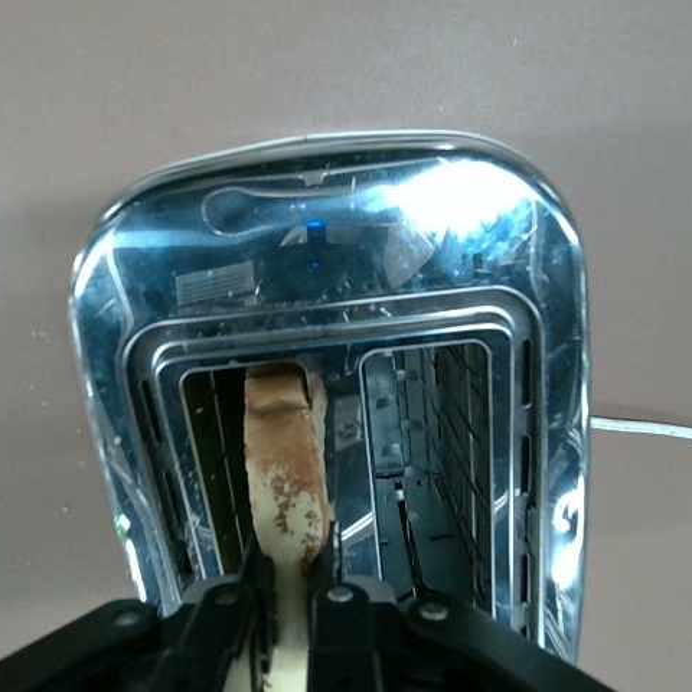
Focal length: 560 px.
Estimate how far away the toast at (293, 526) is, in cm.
13.4
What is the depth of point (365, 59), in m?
0.29
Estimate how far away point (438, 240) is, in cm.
14.6
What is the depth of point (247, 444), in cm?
14.3
